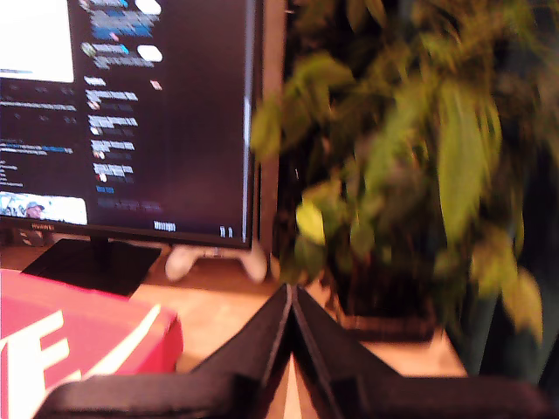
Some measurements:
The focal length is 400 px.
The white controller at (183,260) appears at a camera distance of 61.8 cm.
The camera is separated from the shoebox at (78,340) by 35.8 cm.
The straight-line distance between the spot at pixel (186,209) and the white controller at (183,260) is 15.5 cm.
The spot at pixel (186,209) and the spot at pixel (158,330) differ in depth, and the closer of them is the spot at pixel (158,330).
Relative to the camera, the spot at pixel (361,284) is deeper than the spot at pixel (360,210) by 11.4 cm.
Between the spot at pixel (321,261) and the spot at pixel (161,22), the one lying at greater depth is the spot at pixel (321,261).
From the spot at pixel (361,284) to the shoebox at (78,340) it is 34.9 cm.
